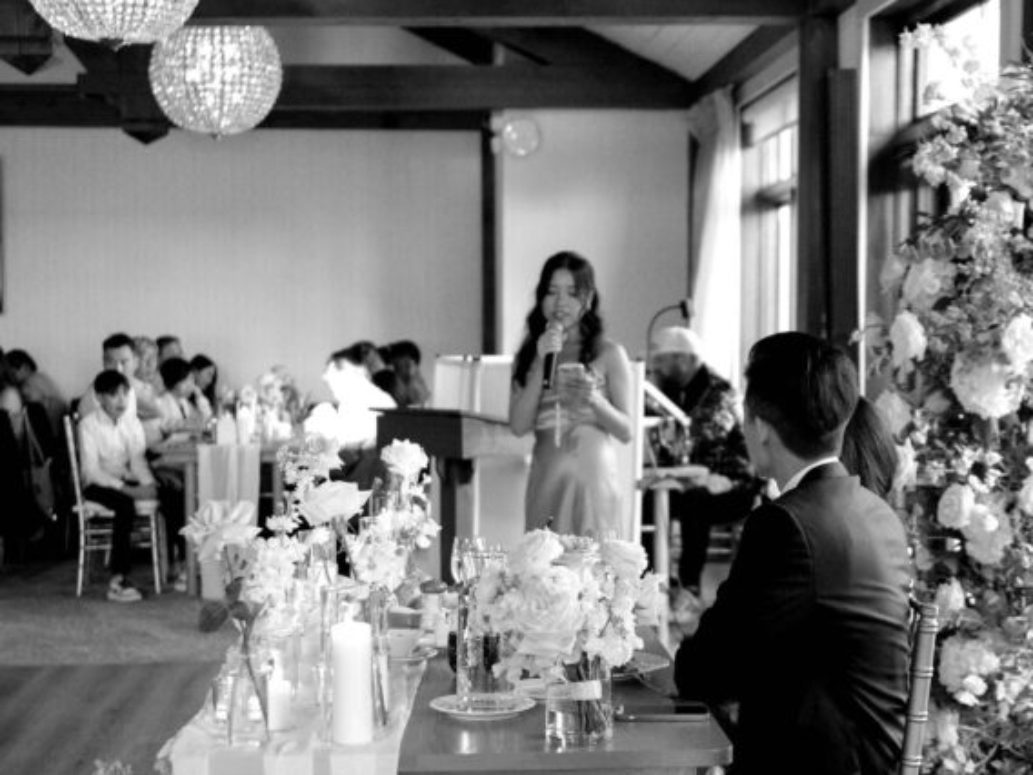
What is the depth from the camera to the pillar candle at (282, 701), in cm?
254.1
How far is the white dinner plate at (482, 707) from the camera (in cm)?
270.3
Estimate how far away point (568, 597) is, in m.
2.656
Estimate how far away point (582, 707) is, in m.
2.572
